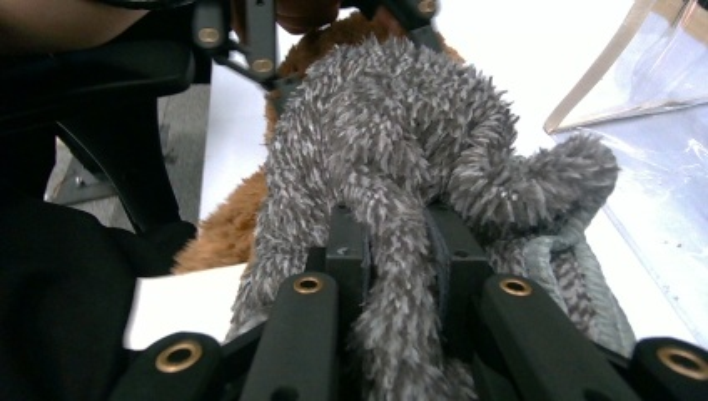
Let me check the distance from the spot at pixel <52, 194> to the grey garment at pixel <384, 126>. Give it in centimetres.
155.9 centimetres
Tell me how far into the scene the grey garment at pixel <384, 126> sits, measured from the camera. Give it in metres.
0.094 metres
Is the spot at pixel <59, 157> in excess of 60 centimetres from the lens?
Yes
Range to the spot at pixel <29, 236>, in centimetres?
30.3 centimetres
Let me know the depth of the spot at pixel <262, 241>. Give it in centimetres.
9.6 centimetres
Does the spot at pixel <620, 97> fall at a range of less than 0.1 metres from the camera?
No
